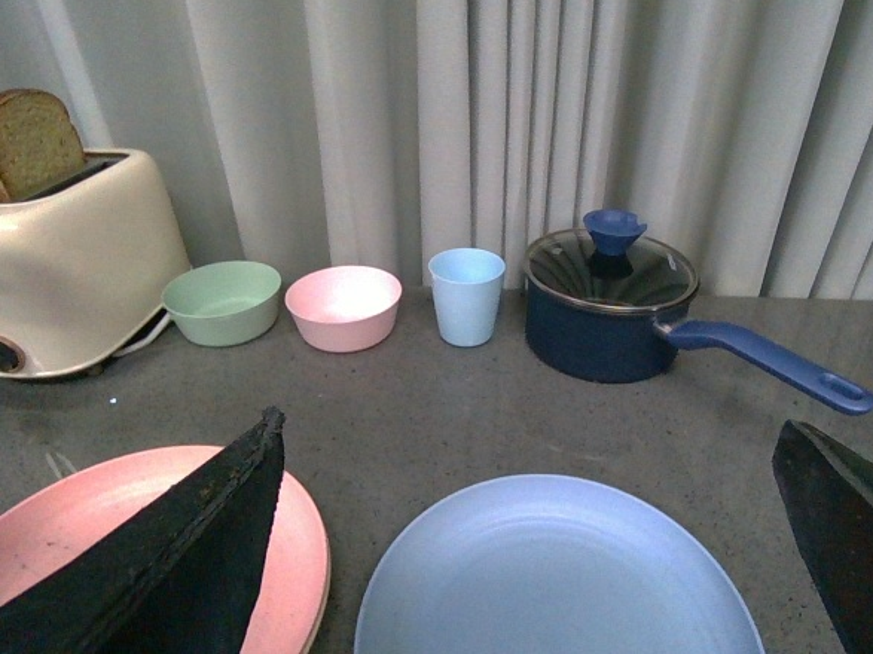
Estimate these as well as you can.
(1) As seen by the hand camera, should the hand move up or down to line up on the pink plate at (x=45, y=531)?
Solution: down
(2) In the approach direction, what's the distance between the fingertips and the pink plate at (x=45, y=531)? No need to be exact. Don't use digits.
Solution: eighteen centimetres
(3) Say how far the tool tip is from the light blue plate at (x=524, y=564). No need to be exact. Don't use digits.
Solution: thirty-two centimetres
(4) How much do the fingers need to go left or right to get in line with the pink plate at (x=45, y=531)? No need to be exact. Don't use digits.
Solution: twenty-nine centimetres left
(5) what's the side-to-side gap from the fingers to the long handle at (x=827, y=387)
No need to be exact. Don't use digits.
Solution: twenty-four centimetres right
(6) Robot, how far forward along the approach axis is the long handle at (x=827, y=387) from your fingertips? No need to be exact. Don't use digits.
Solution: twenty-six centimetres
